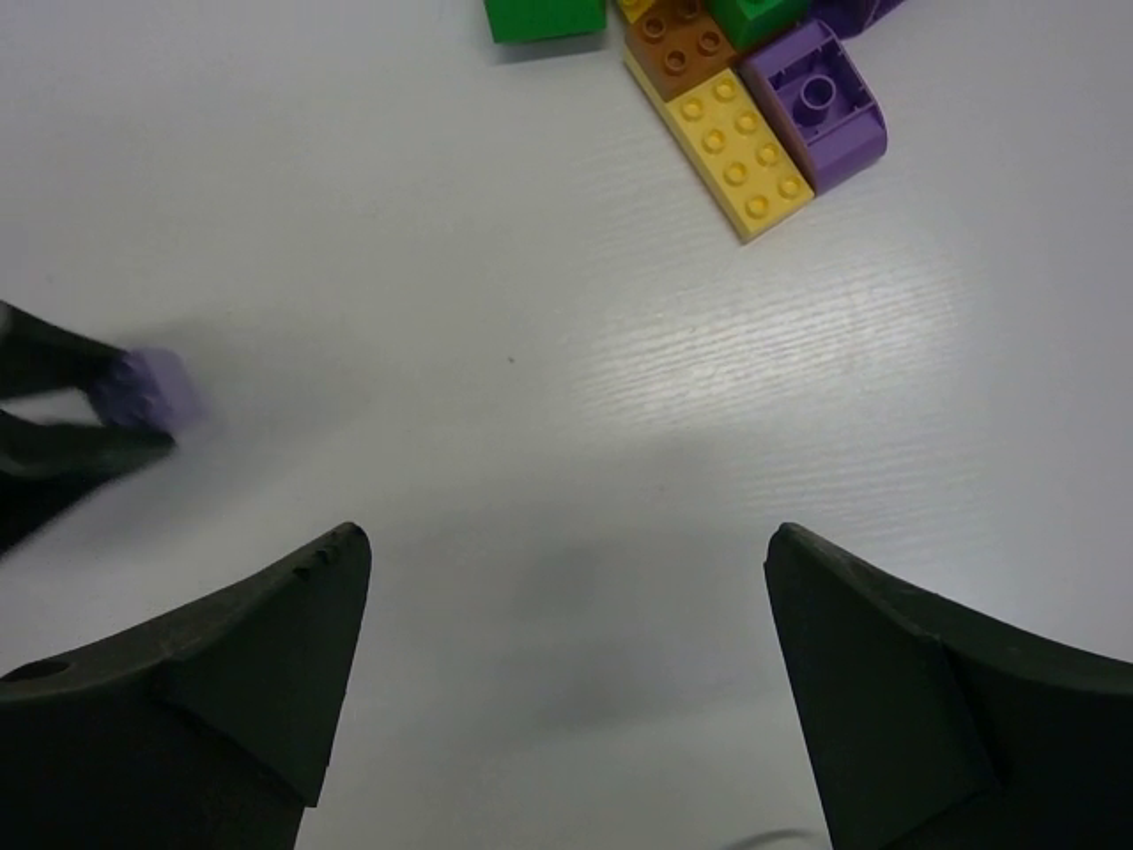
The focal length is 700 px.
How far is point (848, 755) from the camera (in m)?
0.104
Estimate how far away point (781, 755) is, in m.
0.289
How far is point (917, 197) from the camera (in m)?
0.280
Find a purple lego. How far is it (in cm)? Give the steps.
Location: (811, 96)
Endpoints: (779, 41), (858, 171)
Apparent size = √((858 - 779)² + (171 - 41)²) = 152 px
Actual size ≈ 5.9 cm
Depth = focal length × actual size / apparent size = 700 × 5.9 / 152 = 27.2 cm
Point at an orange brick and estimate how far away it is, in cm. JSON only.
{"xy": [678, 45], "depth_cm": 27.1}
